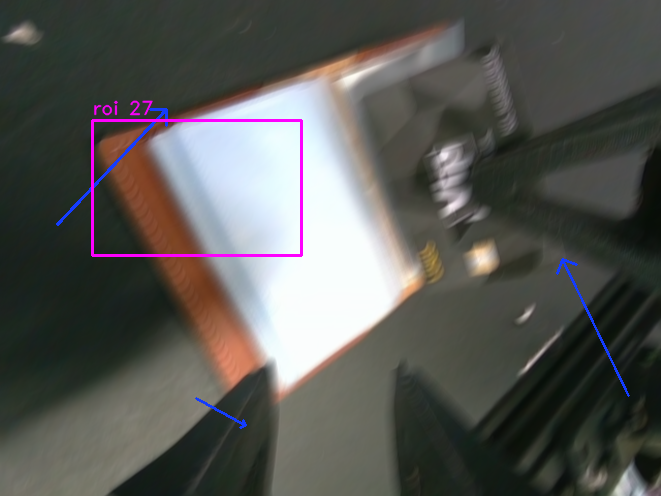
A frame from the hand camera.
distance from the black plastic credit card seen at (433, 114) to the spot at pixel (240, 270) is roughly four inches
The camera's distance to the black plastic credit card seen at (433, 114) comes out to six inches.
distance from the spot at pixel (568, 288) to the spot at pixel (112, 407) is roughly ten inches
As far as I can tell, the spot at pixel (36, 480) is five inches from the camera.
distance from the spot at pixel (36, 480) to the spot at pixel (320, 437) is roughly four inches
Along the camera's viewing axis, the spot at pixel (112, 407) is five inches out.
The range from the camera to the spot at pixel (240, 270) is five inches.
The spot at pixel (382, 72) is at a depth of six inches.
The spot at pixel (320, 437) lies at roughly six inches from the camera.
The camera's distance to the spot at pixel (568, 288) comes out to ten inches.
